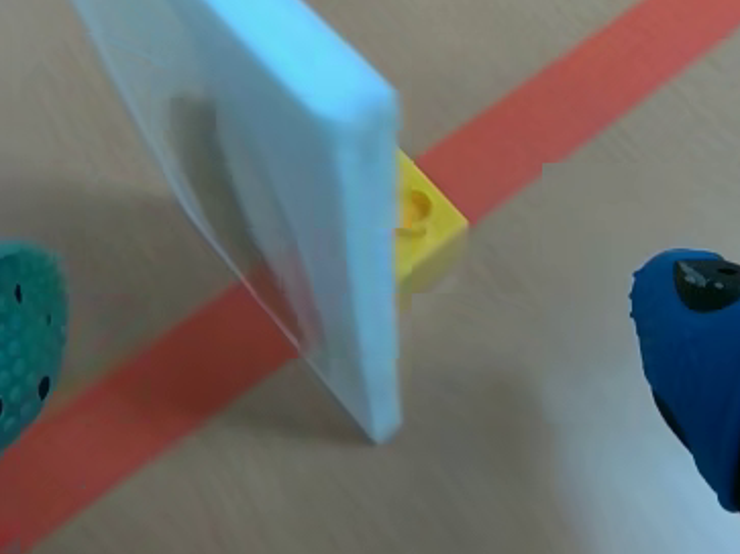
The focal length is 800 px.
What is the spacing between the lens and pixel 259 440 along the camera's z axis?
159mm

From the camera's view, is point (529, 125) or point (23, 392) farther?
point (529, 125)

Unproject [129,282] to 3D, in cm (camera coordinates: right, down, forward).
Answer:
(-5.0, 0.1, 17.2)

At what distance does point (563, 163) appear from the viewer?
17.3 centimetres

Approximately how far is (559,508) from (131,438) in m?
0.084

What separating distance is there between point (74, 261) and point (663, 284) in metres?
0.123

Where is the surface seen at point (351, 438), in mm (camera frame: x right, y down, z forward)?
(-3, 32, 158)

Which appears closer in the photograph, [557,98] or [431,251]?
[431,251]

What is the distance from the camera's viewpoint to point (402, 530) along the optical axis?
0.152 m

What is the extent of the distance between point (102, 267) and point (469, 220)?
79 millimetres

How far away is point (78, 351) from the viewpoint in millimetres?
168

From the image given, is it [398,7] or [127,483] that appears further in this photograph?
[398,7]

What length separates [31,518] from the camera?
6.22 inches

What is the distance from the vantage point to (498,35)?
184 mm

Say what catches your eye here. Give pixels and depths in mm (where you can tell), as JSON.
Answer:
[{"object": "card", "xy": [190, 78]}, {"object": "small yellow brick", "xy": [431, 225], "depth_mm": 152}]

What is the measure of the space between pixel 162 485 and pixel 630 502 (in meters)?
0.090

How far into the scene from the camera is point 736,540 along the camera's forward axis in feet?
0.477

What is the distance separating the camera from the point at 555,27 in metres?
0.184
